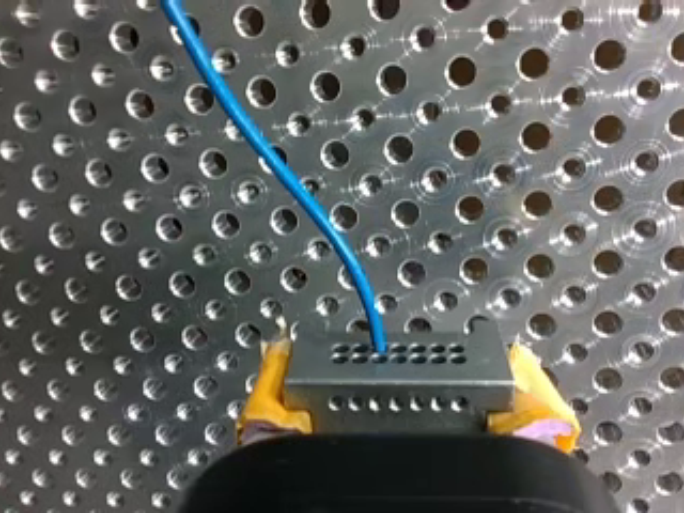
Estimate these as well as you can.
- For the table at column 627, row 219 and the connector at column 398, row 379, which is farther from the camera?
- Farther: the table
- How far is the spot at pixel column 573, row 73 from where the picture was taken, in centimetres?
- 18 centimetres.
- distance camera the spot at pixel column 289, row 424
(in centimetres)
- Its depth is about 12 centimetres.
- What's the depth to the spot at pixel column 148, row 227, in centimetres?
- About 22 centimetres.
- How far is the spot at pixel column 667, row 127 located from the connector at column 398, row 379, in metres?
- Just about 0.11 metres.
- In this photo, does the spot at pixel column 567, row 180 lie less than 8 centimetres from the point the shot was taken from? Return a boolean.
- false
